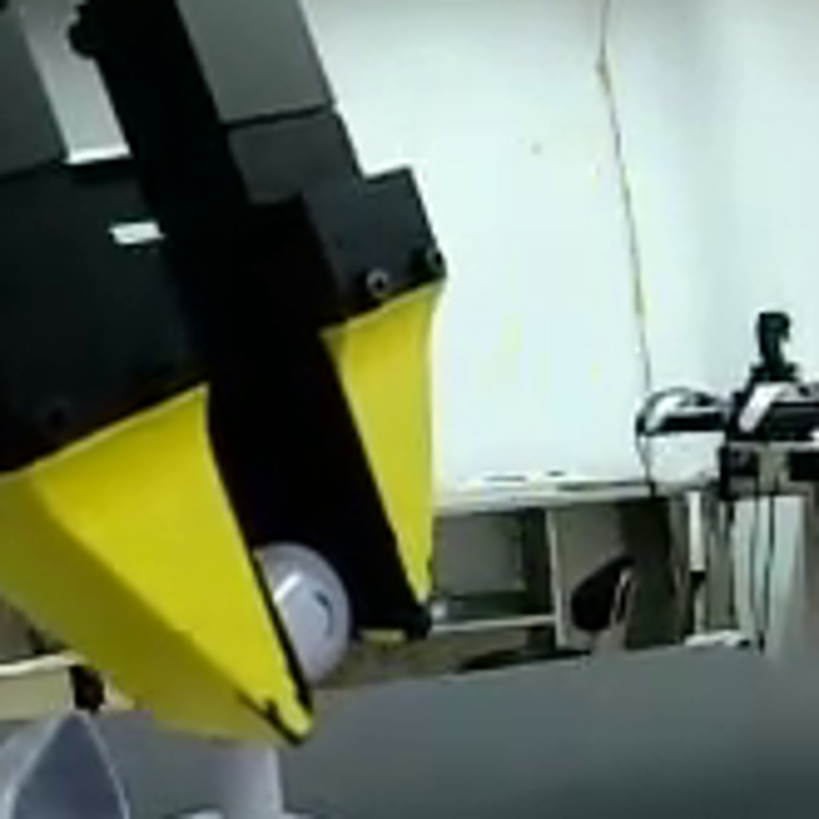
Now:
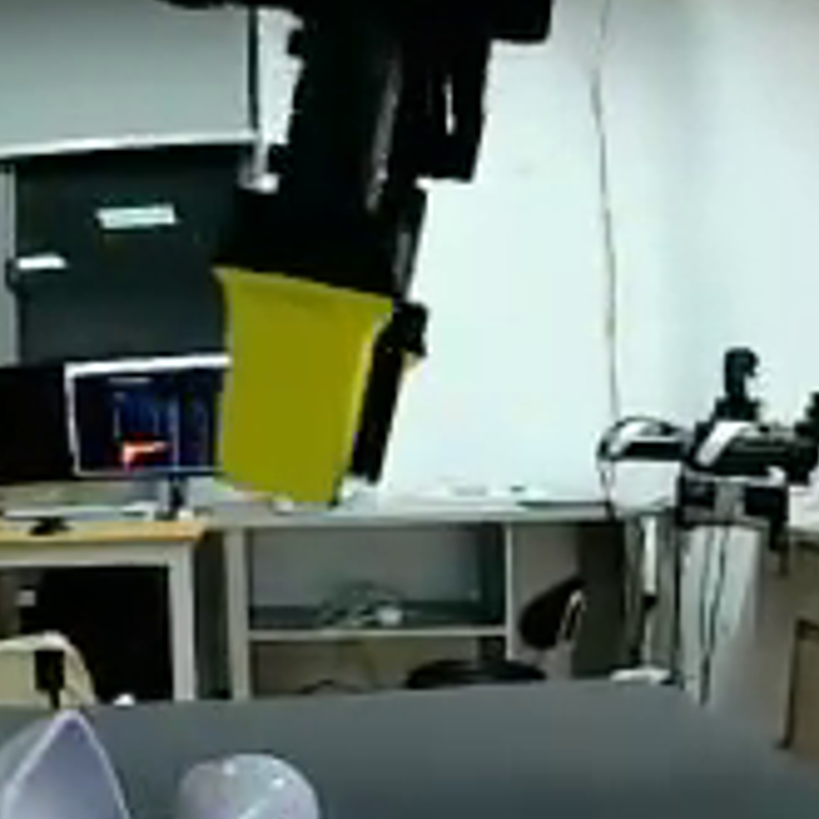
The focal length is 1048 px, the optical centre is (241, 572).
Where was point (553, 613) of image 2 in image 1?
[602, 595]
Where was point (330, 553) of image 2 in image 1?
hidden
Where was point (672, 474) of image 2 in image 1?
[713, 444]
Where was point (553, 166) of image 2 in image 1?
[563, 142]
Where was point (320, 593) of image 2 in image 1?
hidden
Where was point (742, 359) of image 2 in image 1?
[774, 322]
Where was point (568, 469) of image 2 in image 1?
[606, 448]
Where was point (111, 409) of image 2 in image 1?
hidden
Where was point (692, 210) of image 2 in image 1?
[710, 178]
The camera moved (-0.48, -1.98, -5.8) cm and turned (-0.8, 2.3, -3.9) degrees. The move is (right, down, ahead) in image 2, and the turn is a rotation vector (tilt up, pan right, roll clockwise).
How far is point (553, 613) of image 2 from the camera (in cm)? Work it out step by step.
Same point in image 1: (602, 595)
Lens distortion: too large to triangulate
Depth by eye ≈ 196.9 cm
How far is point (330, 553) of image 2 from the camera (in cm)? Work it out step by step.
Same point in image 1: hidden, so can't triangulate
Depth by eye ≈ 275.4 cm
